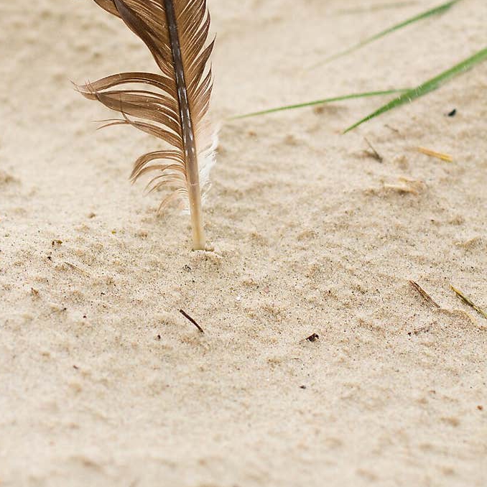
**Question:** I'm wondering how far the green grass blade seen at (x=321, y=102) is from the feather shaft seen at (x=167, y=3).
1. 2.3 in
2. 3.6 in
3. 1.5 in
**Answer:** 1. 2.3 in

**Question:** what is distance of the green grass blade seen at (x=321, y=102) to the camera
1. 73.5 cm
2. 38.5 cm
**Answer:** 2. 38.5 cm

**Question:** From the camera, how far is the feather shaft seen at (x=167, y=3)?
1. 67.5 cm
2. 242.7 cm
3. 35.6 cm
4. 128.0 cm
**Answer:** 3. 35.6 cm

